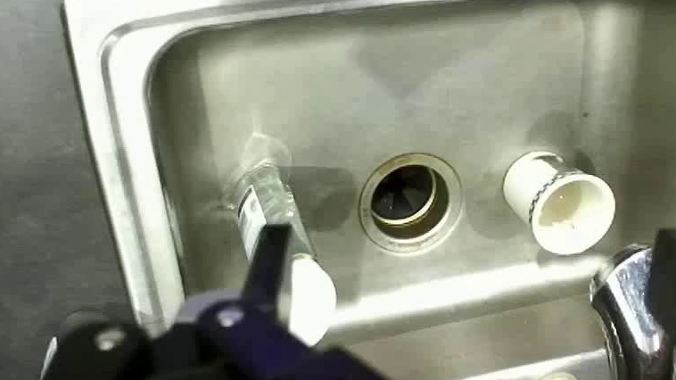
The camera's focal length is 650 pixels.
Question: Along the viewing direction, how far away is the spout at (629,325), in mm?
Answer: 388 millimeters from the camera.

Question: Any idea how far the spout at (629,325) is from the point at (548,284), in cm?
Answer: That's roughly 34.1 centimeters.

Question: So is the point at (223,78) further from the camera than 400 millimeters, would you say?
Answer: Yes.

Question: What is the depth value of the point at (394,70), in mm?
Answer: Roughly 607 millimeters.

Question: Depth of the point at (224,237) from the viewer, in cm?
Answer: I'd say 63.6 centimeters.

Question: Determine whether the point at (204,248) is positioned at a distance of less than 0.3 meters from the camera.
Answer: No.

